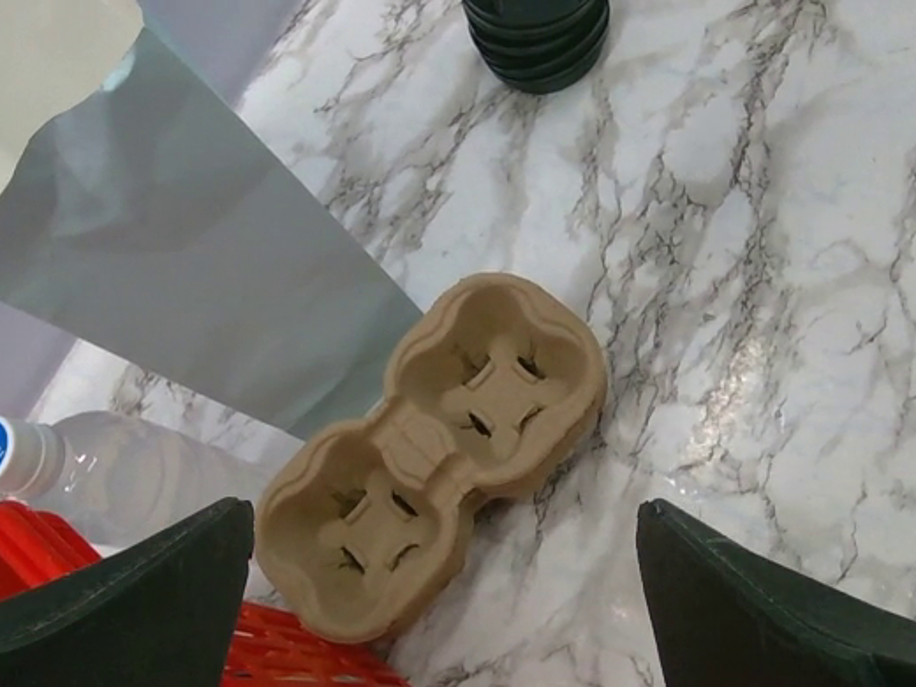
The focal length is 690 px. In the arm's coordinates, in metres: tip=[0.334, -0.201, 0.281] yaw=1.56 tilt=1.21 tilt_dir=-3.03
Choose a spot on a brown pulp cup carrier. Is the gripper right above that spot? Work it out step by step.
Brown pulp cup carrier: pixel (495, 383)
Spot straight below the gripper: (608, 604)
Gap right in the picture ~ -0.052 m
Gap up in the picture ~ 0.125 m
Picture right, in the arm's axes = (cos(yaw), sin(yaw)) = (cos(1.56), sin(1.56)) = (0.011, 1.000)
Picture up, in the arm's axes = (-sin(yaw), cos(yaw)) = (-1.000, 0.011)
Move = gap right * picture right + gap up * picture up = -0.052 * (0.011, 1.000) + 0.125 * (-1.000, 0.011) = (-0.126, -0.051) m
Target = tip + move = (0.334, -0.201) + (-0.126, -0.051) = (0.208, -0.252) m
Length of the move = sqrt((-0.126)**2 + (-0.051)**2) = 0.136 m
Lined up (within 0.02 m)? 0.136 >= 0.02, so no
